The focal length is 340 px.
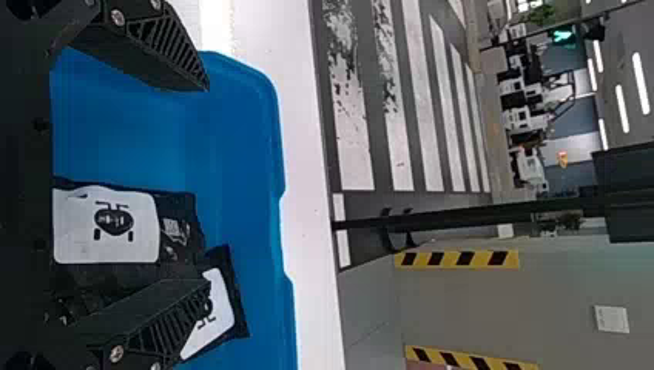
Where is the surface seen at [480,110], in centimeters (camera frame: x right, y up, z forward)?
(261.9, 129.5, 586.9)

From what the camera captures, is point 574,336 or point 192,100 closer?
point 192,100

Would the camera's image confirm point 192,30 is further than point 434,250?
No

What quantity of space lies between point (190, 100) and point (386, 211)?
2117 millimetres

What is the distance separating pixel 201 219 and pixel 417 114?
310.9 centimetres

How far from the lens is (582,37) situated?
5415 millimetres

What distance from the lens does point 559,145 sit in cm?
592.5

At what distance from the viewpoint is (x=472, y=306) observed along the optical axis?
2046 mm

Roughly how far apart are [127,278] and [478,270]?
2126 millimetres

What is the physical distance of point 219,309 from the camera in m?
0.295

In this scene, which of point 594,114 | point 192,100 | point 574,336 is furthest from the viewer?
point 594,114

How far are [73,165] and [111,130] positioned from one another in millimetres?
42

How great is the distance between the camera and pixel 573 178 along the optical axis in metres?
5.865

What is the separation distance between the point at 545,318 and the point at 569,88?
214.62 inches

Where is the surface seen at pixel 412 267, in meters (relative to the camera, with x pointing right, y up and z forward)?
(0.549, -0.570, 2.271)

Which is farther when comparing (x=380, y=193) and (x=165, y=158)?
(x=380, y=193)

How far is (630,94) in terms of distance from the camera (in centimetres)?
487.1

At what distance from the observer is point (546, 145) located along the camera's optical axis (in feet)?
19.764

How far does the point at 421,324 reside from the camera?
223.9 cm

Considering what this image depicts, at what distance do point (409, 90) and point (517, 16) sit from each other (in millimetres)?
4579

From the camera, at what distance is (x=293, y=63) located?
1.618ft

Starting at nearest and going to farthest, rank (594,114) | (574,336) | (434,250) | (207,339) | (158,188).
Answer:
(207,339)
(158,188)
(574,336)
(434,250)
(594,114)

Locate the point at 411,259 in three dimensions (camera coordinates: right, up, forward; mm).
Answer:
(543, -521, 2289)
